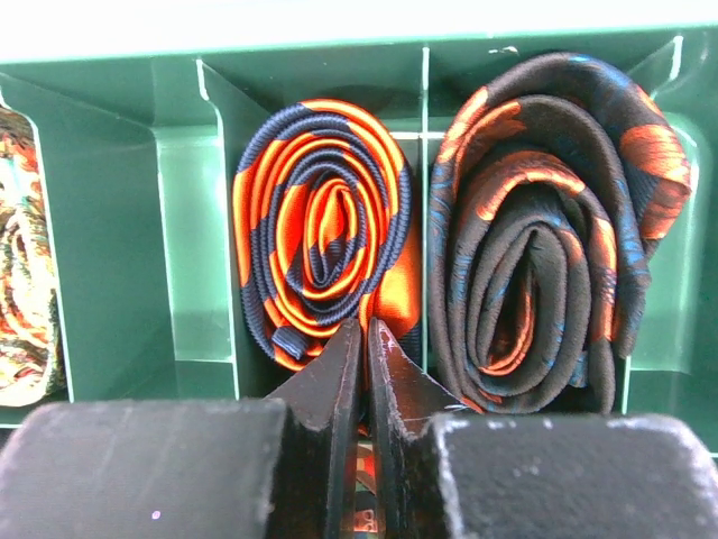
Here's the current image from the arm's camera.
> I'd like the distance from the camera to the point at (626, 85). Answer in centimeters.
10.1 cm
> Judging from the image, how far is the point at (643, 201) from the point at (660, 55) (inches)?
1.4 in
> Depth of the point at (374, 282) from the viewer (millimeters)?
132 mm
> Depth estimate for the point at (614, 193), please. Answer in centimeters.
11.1 cm
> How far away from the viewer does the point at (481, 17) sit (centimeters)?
10.3 cm
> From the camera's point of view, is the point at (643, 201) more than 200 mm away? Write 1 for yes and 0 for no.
0
